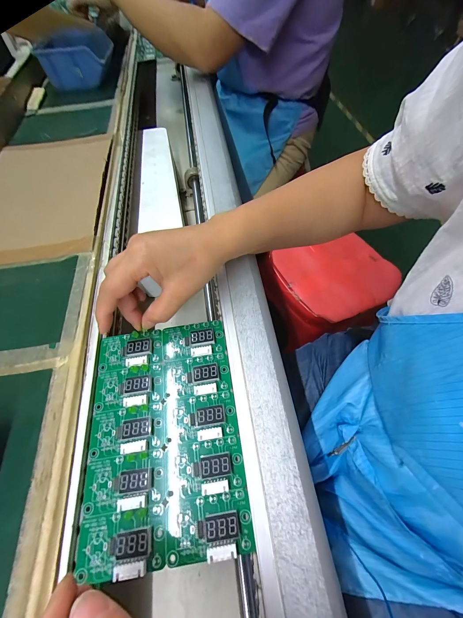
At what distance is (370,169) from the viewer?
0.265m

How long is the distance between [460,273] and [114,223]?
1.262 ft

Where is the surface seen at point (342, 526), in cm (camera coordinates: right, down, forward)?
(14.3, 28.1, 32.7)

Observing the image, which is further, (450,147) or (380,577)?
(380,577)

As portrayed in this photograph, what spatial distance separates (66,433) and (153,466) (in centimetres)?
7.6

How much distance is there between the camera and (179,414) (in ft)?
0.722

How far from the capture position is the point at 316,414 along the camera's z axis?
34.5cm

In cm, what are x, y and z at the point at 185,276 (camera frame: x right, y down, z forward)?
(-4.1, -2.9, 22.5)

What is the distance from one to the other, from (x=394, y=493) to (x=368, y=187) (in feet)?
1.076

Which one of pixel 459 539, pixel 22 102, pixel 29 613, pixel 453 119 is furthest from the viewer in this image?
pixel 22 102

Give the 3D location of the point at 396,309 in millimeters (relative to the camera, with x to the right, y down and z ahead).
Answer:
(172, 1, 262)

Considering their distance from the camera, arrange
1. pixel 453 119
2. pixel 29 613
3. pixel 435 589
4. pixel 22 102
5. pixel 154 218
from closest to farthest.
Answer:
pixel 29 613 < pixel 453 119 < pixel 435 589 < pixel 154 218 < pixel 22 102

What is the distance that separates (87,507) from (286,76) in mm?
871

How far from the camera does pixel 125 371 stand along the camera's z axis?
0.797 feet

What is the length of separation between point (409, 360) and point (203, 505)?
0.209 m

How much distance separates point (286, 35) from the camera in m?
0.551

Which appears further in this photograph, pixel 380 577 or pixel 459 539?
pixel 380 577

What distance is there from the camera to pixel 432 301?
0.694ft

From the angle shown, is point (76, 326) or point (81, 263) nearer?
point (76, 326)

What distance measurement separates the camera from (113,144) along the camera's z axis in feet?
1.442

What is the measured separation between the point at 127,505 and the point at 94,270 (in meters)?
0.233

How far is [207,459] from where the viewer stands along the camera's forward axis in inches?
7.77

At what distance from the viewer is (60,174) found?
45.5 cm
